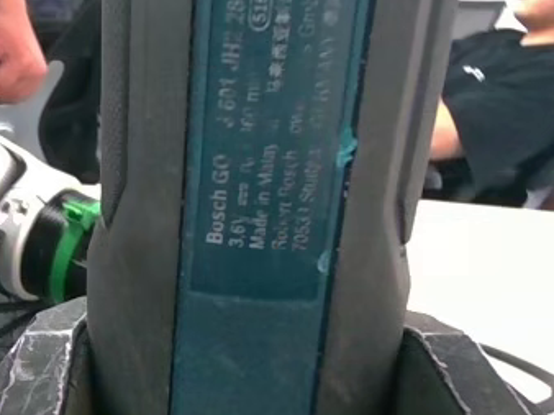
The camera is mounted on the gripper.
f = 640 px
Q: Estimate how far from the lens the spot at pixel (287,248) is. (Unit: mm) Number only.
A: 64
Q: Estimate how far from the lens the spot at pixel (420,125) is. (Unit: mm) Number only.
A: 66
Q: Estimate how far from the lens the spot at pixel (143,209) is. (Unit: mm) Number only.
A: 64
Q: Estimate how far from the lens the spot at pixel (176,401) is. (Unit: mm) Number only.
A: 68
Q: Estimate how far from the lens the spot at pixel (13,363) is. (Unit: mm) Number only.
A: 67
Q: Estimate how far from the lens the spot at pixel (22,205) is. (Unit: mm) Number only.
A: 286
Q: The spot at pixel (376,145) — depth? (Unit: mm) Number only.
A: 64
